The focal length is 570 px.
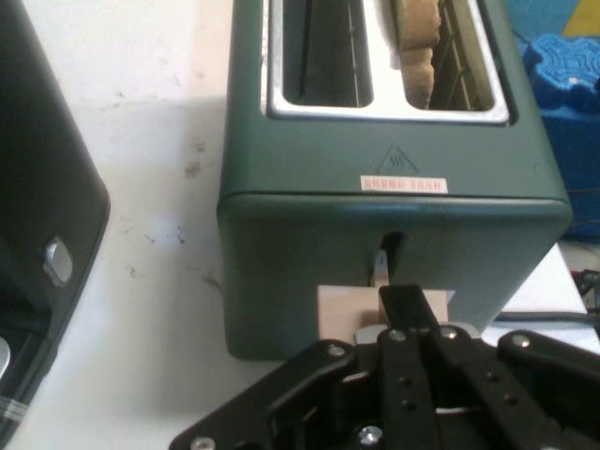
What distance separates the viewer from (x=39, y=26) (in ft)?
1.517

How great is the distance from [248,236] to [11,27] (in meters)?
0.136

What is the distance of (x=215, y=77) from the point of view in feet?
1.462

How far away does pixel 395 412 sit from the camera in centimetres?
10.6

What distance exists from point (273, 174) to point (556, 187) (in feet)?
0.331

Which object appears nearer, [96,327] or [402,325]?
[402,325]

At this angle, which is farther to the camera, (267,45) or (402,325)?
(267,45)

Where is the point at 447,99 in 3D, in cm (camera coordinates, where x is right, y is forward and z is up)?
(7.0, 27.0, 5.9)

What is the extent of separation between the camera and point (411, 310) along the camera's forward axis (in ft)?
0.520

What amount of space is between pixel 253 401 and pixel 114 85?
14.51 inches

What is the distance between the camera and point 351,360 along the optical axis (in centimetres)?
13.3

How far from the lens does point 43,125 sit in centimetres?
27.0

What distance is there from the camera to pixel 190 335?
12.82 inches

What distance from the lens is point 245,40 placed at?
238 millimetres

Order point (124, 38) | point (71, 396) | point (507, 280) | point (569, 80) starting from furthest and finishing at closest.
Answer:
1. point (569, 80)
2. point (124, 38)
3. point (71, 396)
4. point (507, 280)

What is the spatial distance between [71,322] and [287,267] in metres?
0.165

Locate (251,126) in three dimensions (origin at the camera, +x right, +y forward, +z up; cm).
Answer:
(-1.8, 21.0, 3.6)

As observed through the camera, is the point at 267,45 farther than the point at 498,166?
Yes

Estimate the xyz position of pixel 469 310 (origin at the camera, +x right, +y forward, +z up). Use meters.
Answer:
(0.076, 0.258, -0.039)

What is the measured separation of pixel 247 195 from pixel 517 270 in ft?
0.372

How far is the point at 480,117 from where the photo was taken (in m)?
0.218

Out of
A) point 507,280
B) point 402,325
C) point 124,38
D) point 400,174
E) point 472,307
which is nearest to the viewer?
point 402,325

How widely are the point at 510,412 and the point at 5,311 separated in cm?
26.7
